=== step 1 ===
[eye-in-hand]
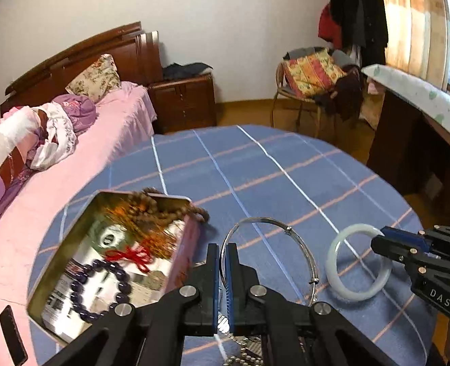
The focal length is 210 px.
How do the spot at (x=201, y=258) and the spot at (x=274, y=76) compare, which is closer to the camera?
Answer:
spot at (x=201, y=258)
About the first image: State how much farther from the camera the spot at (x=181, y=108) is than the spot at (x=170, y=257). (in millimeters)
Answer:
1444
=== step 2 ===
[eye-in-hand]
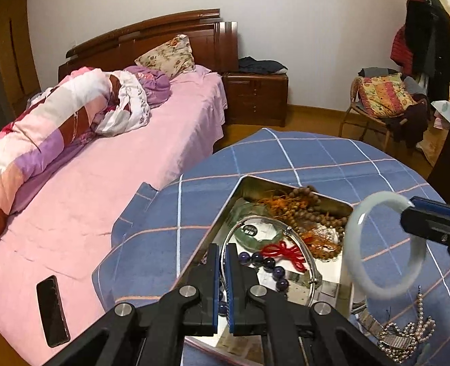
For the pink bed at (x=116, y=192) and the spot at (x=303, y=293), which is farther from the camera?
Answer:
pink bed at (x=116, y=192)
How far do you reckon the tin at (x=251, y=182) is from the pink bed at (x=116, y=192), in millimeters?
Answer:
431
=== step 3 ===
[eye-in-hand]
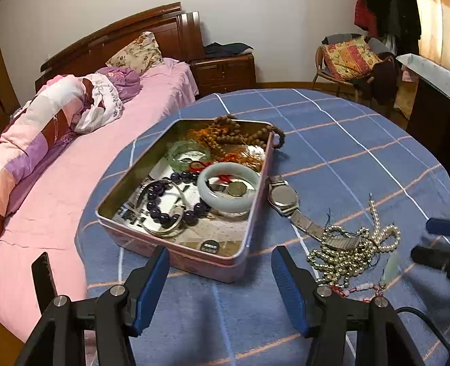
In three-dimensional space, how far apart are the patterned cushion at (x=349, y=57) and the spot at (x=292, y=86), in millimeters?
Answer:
965
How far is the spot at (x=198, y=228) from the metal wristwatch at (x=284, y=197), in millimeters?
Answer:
99
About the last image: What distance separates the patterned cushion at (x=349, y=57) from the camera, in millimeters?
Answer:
1096
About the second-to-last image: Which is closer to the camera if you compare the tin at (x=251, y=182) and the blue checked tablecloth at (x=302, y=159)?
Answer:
tin
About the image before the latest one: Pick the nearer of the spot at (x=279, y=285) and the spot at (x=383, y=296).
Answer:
spot at (x=383, y=296)
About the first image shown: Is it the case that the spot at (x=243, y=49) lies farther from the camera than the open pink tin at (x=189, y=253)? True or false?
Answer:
true
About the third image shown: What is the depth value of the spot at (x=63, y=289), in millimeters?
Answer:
297
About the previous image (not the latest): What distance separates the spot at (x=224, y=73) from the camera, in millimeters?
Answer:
1604
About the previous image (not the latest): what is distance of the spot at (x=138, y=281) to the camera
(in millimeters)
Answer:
194
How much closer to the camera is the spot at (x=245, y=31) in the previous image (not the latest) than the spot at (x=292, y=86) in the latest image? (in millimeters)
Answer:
472
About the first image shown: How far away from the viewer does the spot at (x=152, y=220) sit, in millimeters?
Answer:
223
